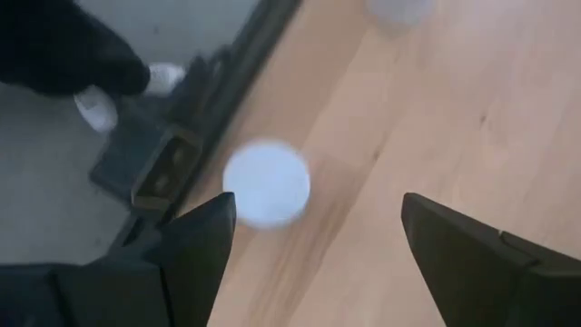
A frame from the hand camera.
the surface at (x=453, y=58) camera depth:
197 mm
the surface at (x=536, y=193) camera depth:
185 mm
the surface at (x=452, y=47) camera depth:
198 mm
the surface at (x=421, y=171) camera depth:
190 mm
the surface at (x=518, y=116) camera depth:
191 mm
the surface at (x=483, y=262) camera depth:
68 mm
